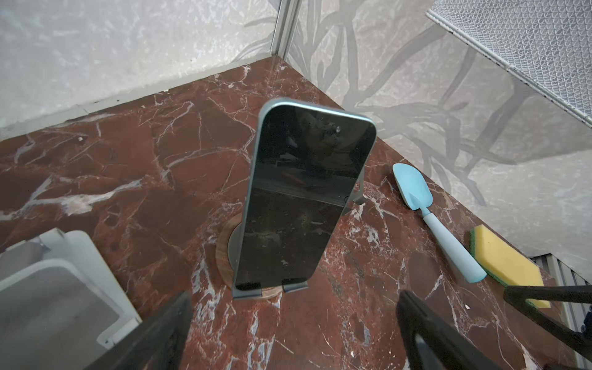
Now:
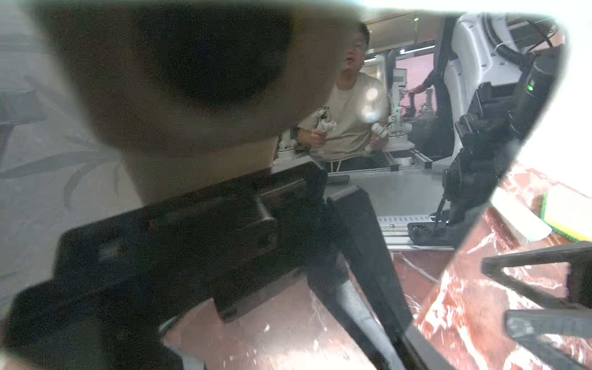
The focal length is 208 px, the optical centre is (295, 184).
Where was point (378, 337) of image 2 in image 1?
moved
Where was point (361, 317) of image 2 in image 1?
moved
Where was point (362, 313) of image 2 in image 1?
moved
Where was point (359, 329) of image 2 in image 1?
moved
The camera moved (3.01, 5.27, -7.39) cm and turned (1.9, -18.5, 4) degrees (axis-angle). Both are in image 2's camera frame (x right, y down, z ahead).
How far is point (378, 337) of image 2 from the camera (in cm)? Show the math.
Same point in image 1: it moved, so can't triangulate
Depth by eye ≈ 6.6 cm
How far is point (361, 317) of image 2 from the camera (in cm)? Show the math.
Same point in image 1: it moved, so can't triangulate
Depth by eye ≈ 7.6 cm
